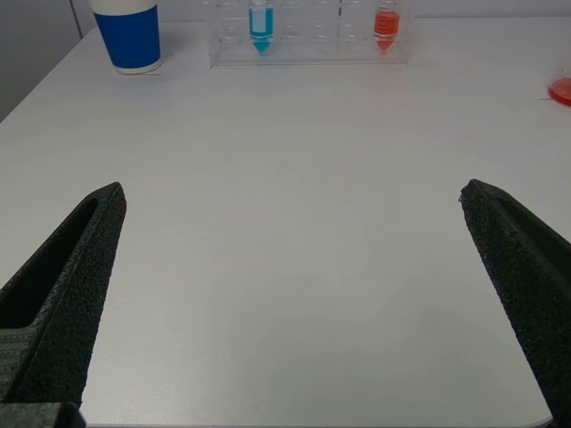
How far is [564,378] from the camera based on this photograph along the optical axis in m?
0.082

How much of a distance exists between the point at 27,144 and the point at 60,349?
1.265 ft

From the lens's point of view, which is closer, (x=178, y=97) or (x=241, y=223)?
(x=241, y=223)

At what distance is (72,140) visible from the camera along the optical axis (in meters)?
0.397

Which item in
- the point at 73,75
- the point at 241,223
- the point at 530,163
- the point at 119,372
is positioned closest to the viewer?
the point at 119,372

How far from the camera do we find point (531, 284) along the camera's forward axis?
0.301ft

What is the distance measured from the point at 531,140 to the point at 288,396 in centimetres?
32.8

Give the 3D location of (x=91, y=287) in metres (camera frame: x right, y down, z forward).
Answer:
(-0.043, 0.016, 0.092)

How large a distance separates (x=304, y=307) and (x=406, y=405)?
0.076 metres

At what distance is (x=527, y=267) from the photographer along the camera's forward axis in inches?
3.68

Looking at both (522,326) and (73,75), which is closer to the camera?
(522,326)

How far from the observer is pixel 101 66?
519 millimetres

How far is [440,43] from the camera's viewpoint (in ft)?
1.873

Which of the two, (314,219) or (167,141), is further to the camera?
(167,141)

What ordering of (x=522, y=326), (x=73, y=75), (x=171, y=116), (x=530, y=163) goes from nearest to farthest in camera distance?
(x=522, y=326) → (x=530, y=163) → (x=171, y=116) → (x=73, y=75)

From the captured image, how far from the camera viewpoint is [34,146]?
38.9 centimetres

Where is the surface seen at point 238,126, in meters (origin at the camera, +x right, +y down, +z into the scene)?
(-0.046, -0.084, 0.411)

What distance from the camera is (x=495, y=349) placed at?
0.790ft

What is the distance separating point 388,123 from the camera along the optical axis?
0.418m

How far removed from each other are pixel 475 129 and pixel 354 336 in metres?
0.264

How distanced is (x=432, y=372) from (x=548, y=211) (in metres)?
0.176

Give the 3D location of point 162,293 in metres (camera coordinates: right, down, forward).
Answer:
(-0.077, 0.050, 0.266)

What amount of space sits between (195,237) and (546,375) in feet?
0.804
